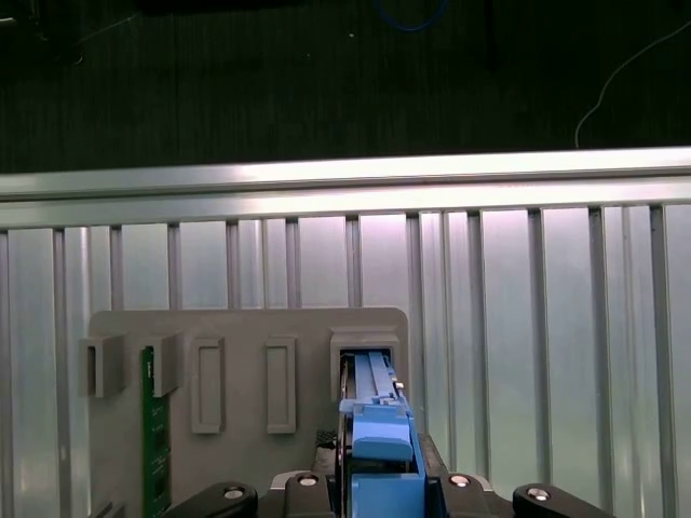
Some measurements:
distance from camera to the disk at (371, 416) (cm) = 13
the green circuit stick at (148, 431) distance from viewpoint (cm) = 25
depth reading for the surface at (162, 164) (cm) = 105
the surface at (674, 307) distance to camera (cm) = 28
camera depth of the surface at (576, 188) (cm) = 28
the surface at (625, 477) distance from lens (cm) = 28
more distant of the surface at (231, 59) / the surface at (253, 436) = surface at (231, 59)
